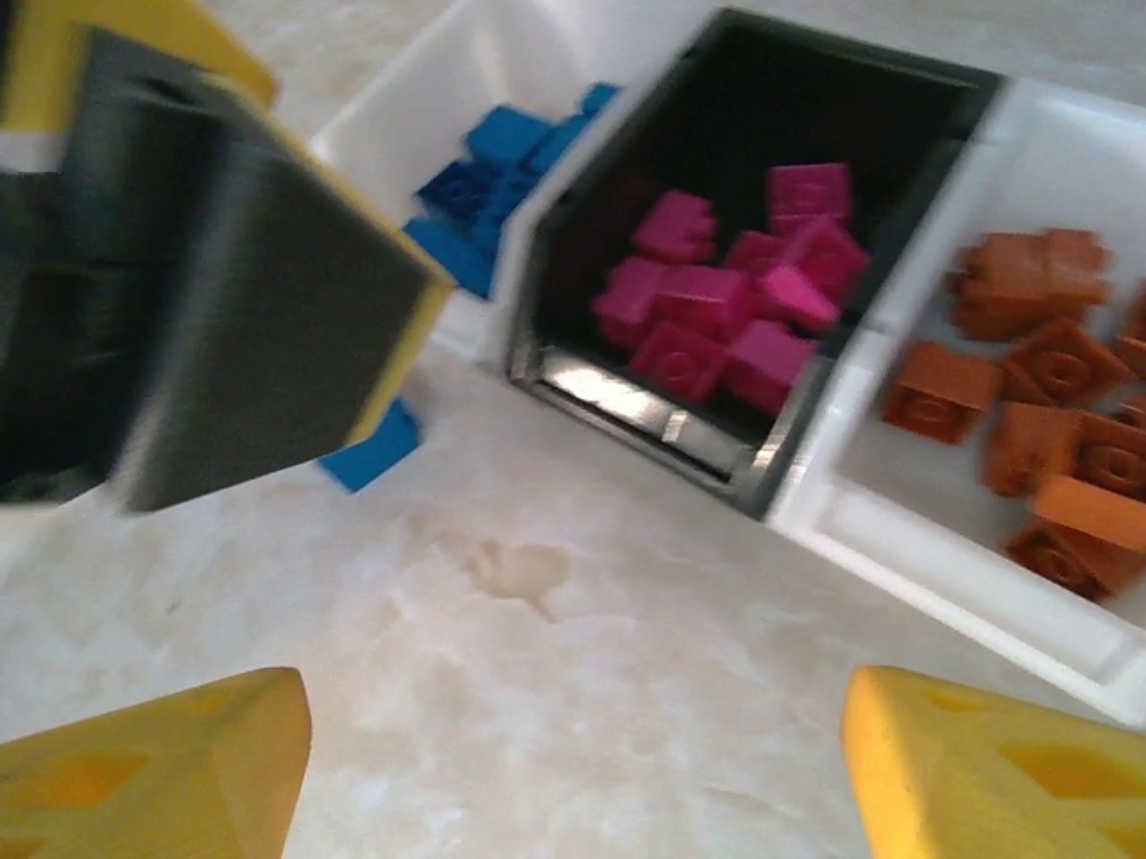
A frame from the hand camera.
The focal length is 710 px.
- width of the pink lego at (674, 233) in scene (millimeters): 33
- nearest pick (the orange-brown brick at (944, 389), the blue lego at (355, 466)): orange-brown brick
- physical length of the black container at (761, 93) (millimeters): 183
